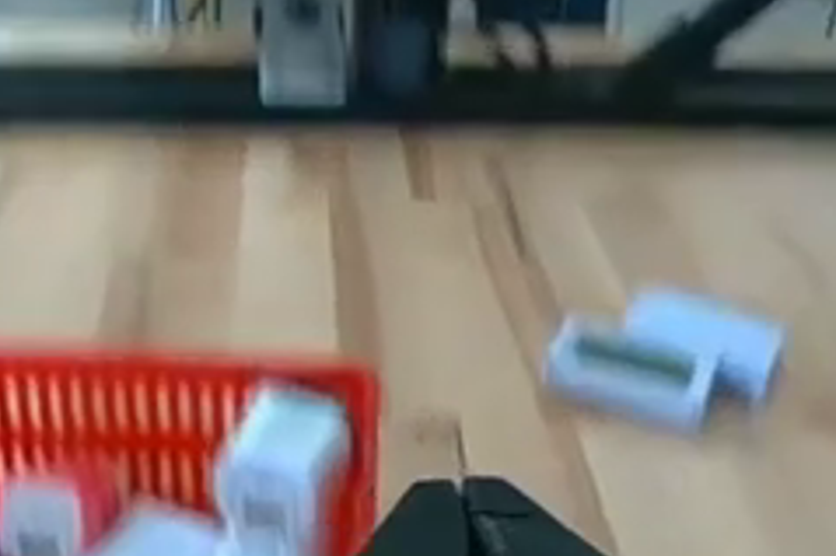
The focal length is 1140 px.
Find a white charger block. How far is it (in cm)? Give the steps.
Position in the image: (683, 319)
Edge pixels: (628, 311), (775, 366)
Apparent size = √((775 − 628)² + (366 − 311)²) = 157 px
Physical size ≈ 6.2 cm
Distance = focal length × physical size / apparent size = 1140 × 6.2 / 157 = 45.0 cm
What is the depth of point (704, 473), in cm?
40.7
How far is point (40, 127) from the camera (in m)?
0.649
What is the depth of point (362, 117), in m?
0.667
